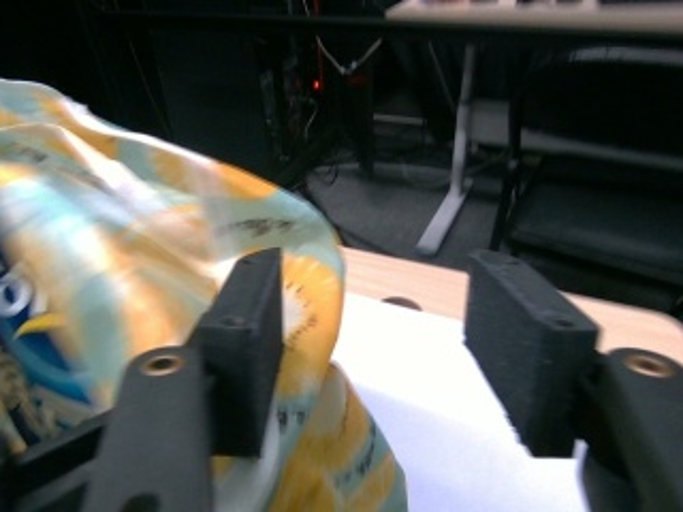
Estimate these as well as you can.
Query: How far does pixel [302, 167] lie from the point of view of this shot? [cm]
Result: About 196.5 cm.
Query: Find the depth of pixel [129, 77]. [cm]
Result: About 142.8 cm.
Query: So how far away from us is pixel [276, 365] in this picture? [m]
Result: About 0.090 m.
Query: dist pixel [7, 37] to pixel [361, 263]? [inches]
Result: About 49.8 in.
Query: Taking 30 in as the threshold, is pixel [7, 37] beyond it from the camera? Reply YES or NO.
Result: YES.
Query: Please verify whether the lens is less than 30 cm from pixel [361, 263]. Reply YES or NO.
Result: NO.
